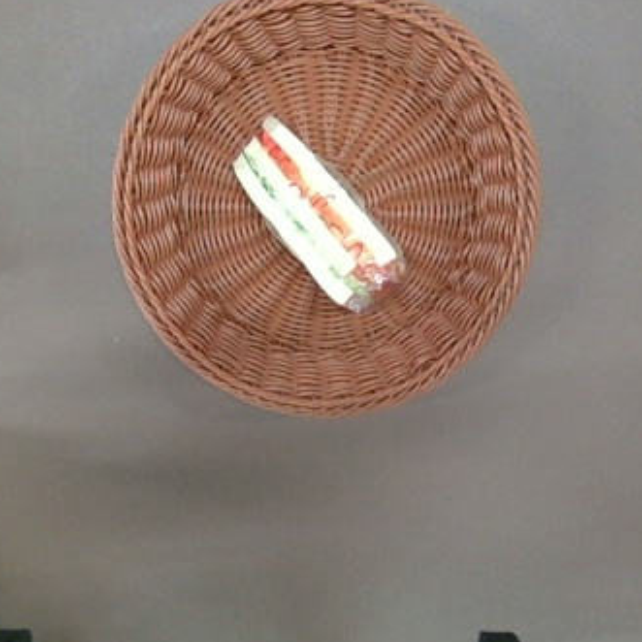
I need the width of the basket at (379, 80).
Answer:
About 29.2 centimetres.
